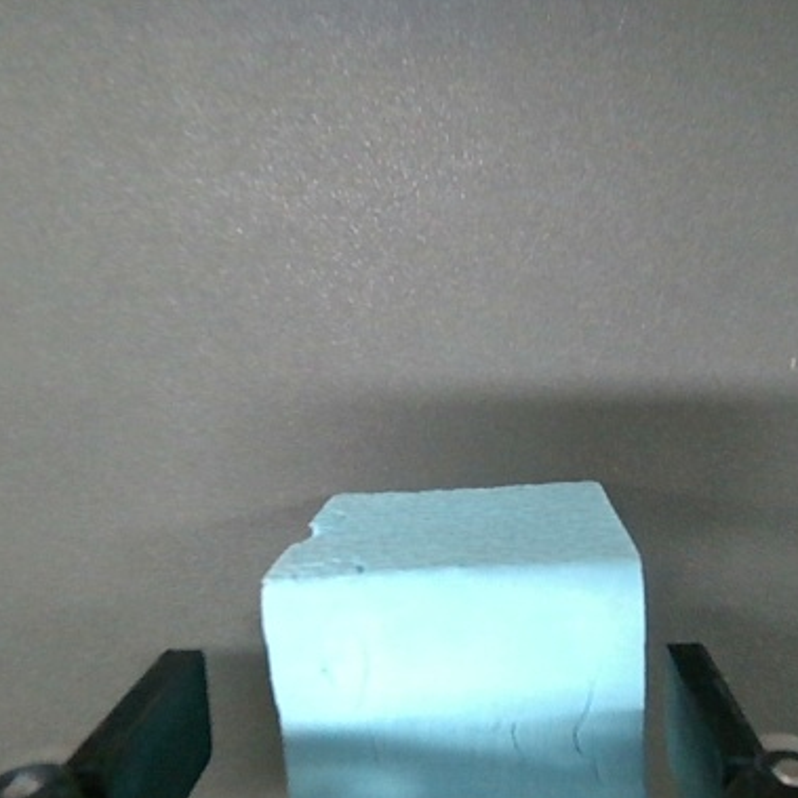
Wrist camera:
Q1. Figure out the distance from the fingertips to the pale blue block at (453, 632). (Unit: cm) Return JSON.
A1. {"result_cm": 5.6}

